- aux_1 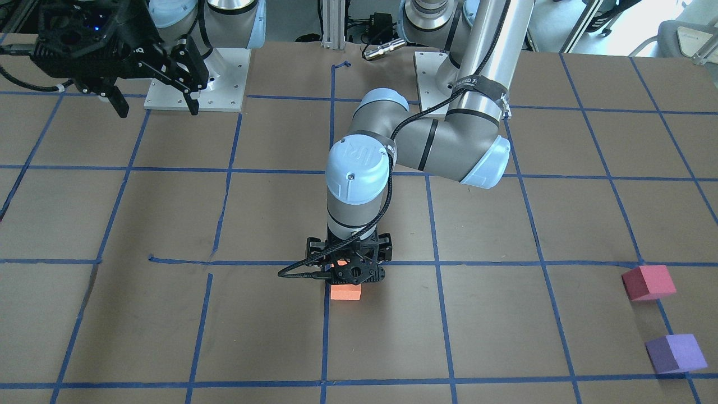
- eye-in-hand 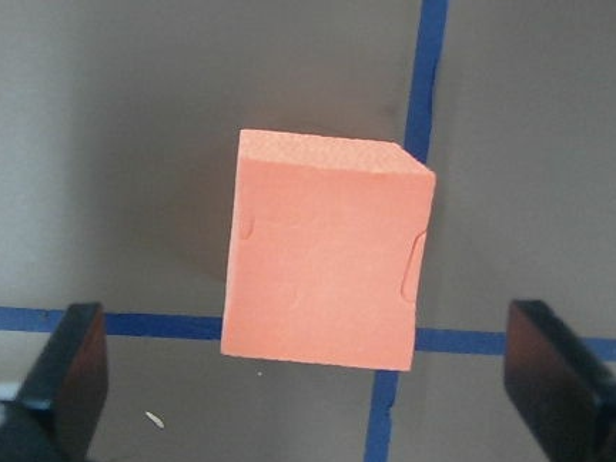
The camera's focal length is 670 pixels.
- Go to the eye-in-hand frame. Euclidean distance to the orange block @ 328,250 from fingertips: 4.3 centimeters
